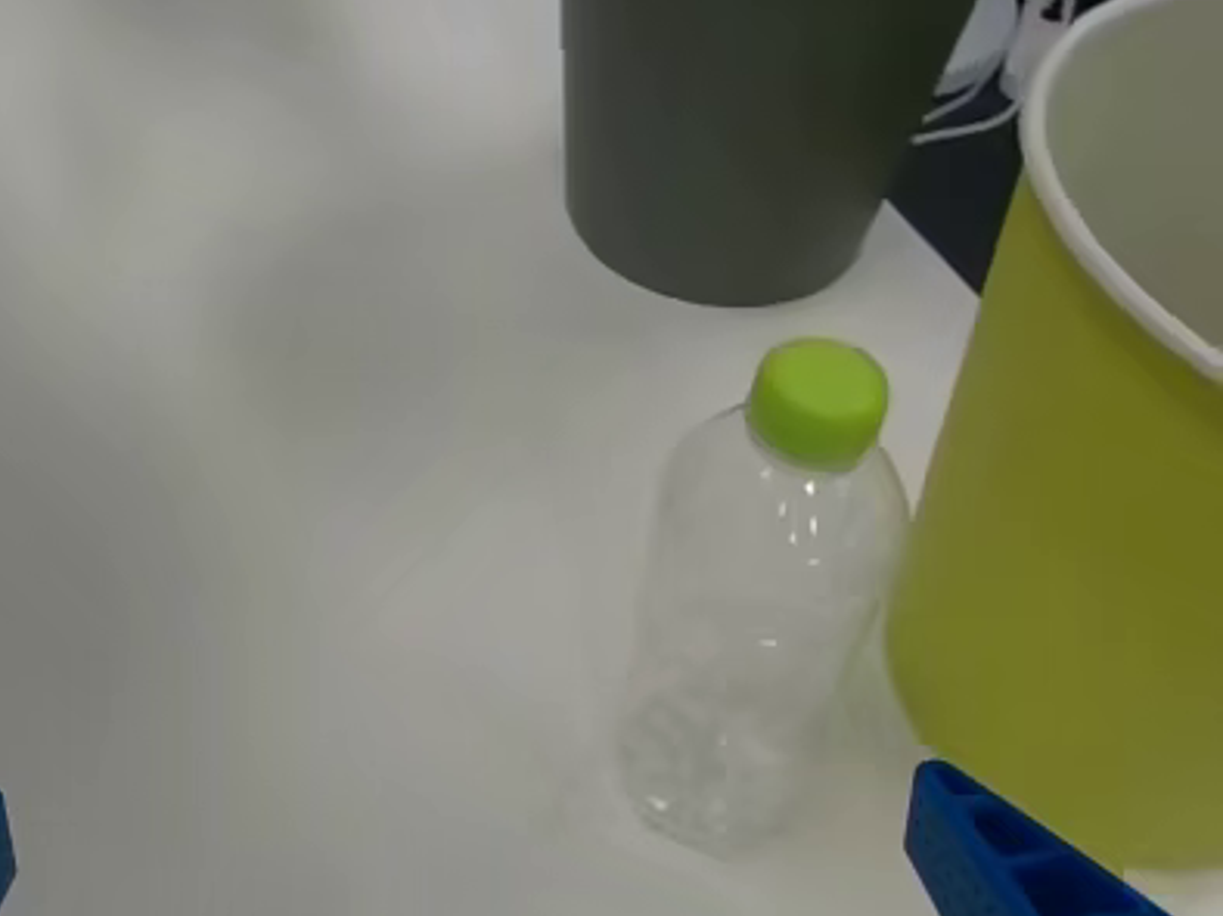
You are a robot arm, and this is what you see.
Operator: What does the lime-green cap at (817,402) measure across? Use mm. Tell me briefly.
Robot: A gripper closing on the lime-green cap at (817,402) needs an opening of about 30 millimeters.
